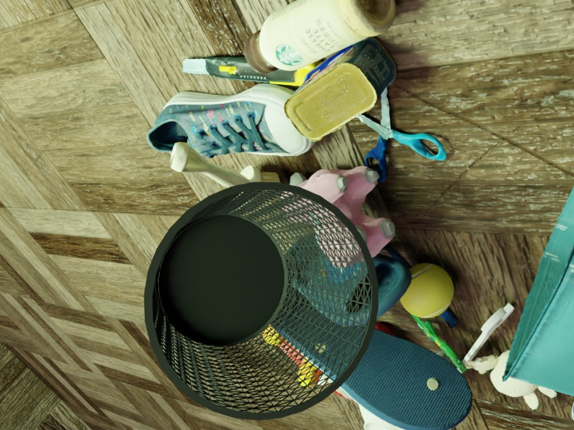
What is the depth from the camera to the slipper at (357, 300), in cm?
83.1
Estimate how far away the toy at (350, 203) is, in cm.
77.8
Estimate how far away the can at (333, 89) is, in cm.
64.2
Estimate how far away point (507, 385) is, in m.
0.833
